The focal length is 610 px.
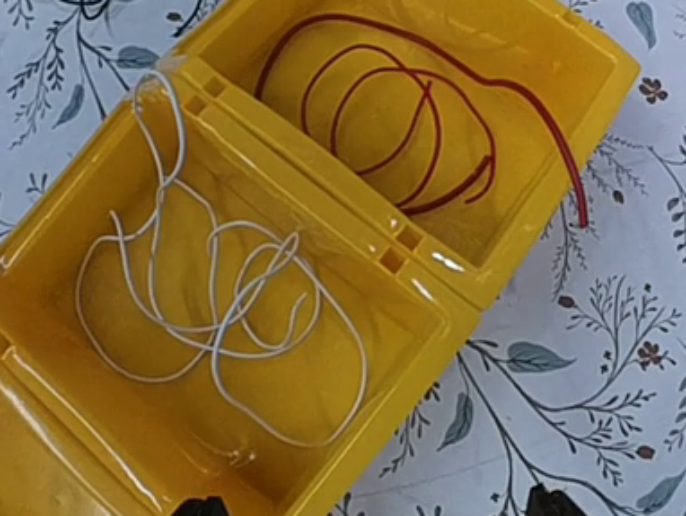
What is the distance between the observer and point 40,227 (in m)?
0.24

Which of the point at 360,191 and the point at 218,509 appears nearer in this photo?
the point at 218,509

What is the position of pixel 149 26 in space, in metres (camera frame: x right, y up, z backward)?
(-0.106, 0.124, -0.305)

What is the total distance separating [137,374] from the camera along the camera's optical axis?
0.27 m

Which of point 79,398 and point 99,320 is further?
point 99,320

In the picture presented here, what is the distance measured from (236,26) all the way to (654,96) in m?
0.22

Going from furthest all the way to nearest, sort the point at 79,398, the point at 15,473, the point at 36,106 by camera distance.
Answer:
the point at 36,106 > the point at 15,473 > the point at 79,398

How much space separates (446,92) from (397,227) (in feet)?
0.39

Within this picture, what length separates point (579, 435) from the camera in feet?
0.86

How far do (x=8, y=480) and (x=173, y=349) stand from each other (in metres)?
0.11

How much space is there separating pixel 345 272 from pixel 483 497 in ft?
0.39

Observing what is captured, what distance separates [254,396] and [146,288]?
0.07 meters

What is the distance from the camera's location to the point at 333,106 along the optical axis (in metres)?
0.29

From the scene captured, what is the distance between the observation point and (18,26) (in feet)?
1.01

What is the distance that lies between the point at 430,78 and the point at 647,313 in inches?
6.26

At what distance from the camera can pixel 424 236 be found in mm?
200

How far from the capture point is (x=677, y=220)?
0.28m

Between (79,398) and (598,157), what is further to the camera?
(598,157)

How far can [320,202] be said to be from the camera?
202 millimetres

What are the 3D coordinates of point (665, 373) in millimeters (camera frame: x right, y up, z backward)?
(156, -58, -267)

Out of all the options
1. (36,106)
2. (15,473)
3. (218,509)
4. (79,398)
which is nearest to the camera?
(218,509)

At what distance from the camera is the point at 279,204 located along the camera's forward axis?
22.7 cm

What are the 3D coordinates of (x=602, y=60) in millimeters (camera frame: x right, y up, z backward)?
(101, 76, -215)
